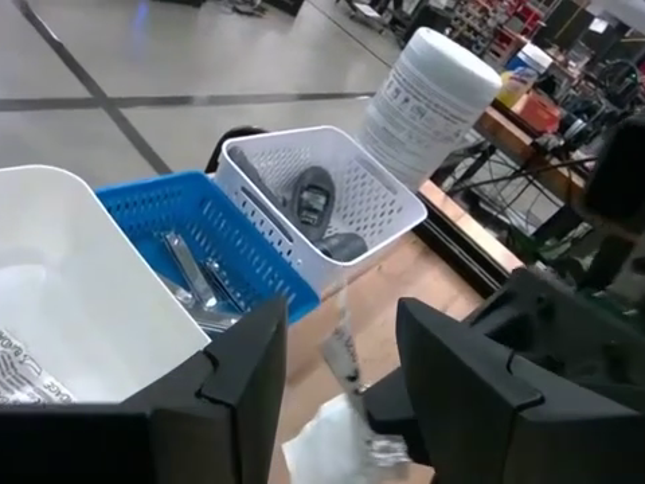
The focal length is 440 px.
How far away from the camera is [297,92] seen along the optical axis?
304.6 centimetres

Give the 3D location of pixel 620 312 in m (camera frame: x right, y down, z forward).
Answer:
(0.088, 0.021, 0.131)

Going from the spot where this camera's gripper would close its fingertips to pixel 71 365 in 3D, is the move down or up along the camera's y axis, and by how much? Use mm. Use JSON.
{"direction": "down", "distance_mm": 54}

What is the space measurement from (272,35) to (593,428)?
397.5 cm

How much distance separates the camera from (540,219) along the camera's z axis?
9.452ft

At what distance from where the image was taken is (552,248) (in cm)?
264.6

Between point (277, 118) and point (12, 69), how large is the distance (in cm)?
133.3

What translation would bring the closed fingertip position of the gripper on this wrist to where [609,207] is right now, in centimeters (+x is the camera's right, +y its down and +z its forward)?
(9.2, -3.2, 4.1)

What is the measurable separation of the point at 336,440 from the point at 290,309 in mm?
212

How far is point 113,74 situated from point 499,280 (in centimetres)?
211.8

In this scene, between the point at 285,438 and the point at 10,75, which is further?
the point at 10,75

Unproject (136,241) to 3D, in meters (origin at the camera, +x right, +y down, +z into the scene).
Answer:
(-0.149, -0.001, 0.341)

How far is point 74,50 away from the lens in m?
2.04

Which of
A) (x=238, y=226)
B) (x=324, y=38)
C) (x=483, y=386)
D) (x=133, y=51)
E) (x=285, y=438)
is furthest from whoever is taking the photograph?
(x=324, y=38)

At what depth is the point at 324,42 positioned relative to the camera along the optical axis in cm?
419.0

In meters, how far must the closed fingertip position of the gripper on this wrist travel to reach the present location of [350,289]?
0.34

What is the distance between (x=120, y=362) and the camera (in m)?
0.27

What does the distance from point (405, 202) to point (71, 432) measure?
0.45 meters

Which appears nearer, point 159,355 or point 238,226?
point 159,355

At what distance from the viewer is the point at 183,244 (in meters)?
0.35

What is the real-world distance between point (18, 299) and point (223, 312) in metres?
0.14

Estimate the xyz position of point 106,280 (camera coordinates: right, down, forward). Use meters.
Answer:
(-0.132, 0.023, 0.258)

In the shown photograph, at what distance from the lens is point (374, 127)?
48.0cm

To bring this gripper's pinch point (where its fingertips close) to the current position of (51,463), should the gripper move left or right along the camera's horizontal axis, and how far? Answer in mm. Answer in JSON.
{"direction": "left", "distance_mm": 27}

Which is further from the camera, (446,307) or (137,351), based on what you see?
(446,307)

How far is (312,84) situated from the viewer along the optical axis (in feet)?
10.81

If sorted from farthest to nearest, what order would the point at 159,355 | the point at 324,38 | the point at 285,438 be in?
the point at 324,38, the point at 285,438, the point at 159,355
